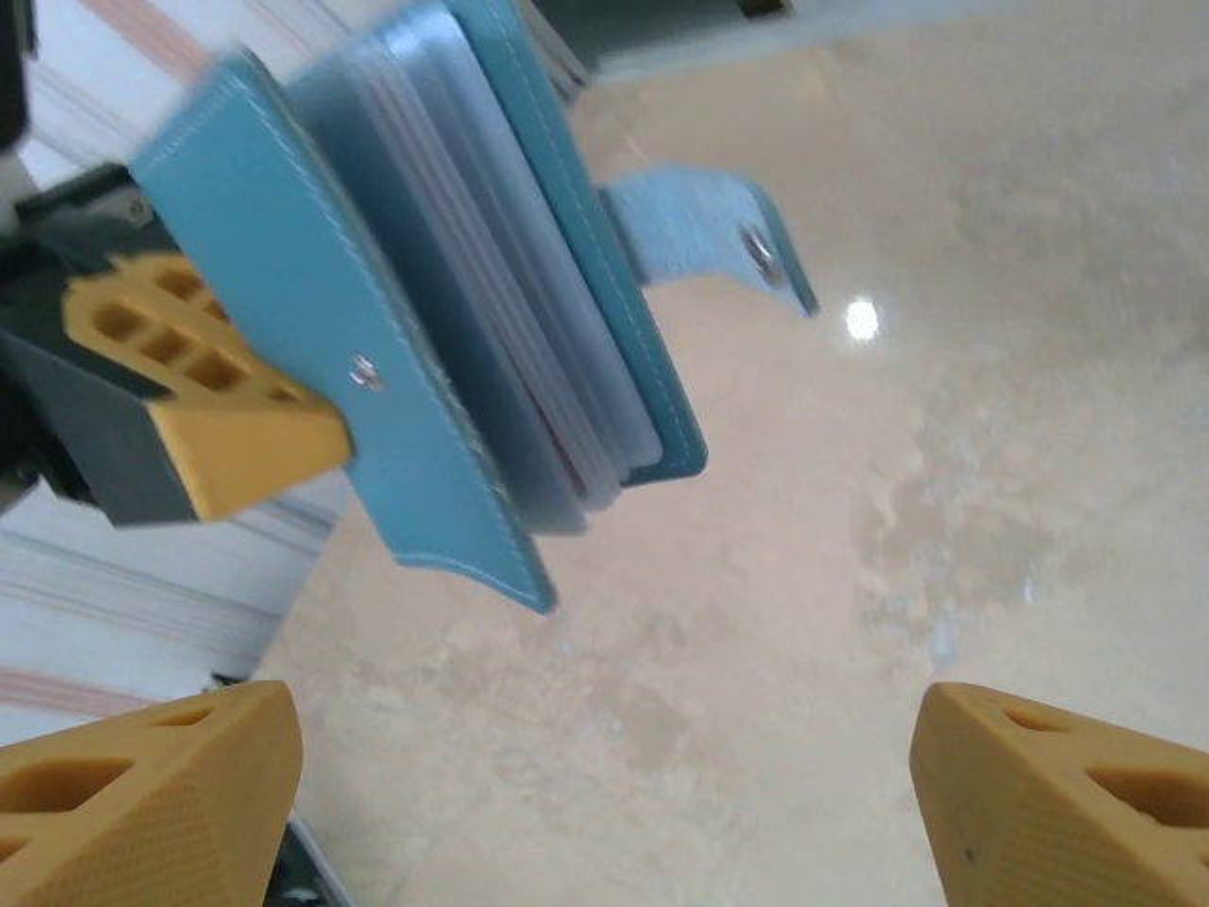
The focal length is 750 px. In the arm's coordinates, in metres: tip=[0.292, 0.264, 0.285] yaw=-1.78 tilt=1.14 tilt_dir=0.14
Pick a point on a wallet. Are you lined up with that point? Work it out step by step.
Wallet: pixel (391, 216)
Spot straight below the gripper: (1039, 847)
Error right in the image ≈ -0.024 m
Error up in the image ≈ 0.081 m
Image right, in the arm's axes = (cos(yaw), sin(yaw)) = (cos(-1.78), sin(-1.78)) = (-0.208, -0.978)
Image up, in the arm's axes = (-sin(yaw), cos(yaw)) = (0.978, -0.208)
Move = error right × image right + error up × image up = -0.024 × (-0.208, -0.978) + 0.081 × (0.978, -0.208) = (0.084, 0.007) m
Target = tip + move = (0.292, 0.264) + (0.084, 0.007) = (0.376, 0.271) m
Length of the move = √(0.084² + 0.007²) = 0.084 m
Lined up (within 0.02 m)? 0.084 ≥ 0.02, so no
